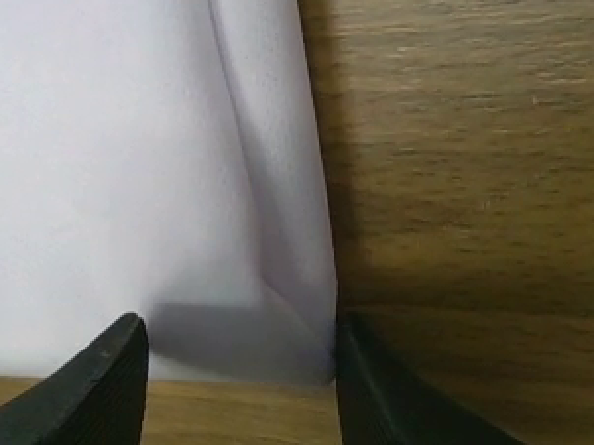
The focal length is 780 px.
Input: Check: the surface at x=358, y=333 nearer than 0.24 metres to camera? Answer yes or no.
Output: yes
Input: What's the z-distance of the surface at x=427, y=93 from the camera? Reply in plain English.
Output: The picture puts the surface at x=427, y=93 at a depth of 0.13 metres.
Input: Quick one: the surface at x=126, y=316 or the surface at x=593, y=40, which is farther out from the camera? Reply in plain English.
Output: Of the pair the surface at x=593, y=40 and the surface at x=126, y=316, the one farther out is the surface at x=126, y=316.
Input: Report the depth value at the surface at x=325, y=319. Reply in plain English.
Output: In camera coordinates, the surface at x=325, y=319 has a depth of 0.14 metres.
Input: Between the surface at x=54, y=158 and the surface at x=427, y=93, how far is it? Reply in plain English.
Output: The 3D distance between the surface at x=427, y=93 and the surface at x=54, y=158 comes to 0.08 metres.
